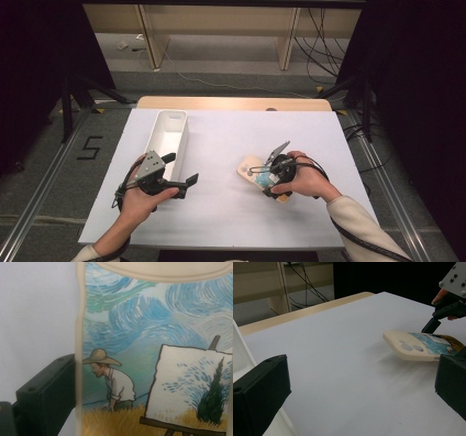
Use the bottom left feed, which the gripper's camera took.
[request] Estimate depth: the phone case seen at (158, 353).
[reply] Approximately 7.4 cm
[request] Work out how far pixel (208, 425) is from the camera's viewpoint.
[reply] Approximately 7.2 cm
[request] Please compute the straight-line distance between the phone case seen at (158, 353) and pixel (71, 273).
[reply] Approximately 10.7 cm
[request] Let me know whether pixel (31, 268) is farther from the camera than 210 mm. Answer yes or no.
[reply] No
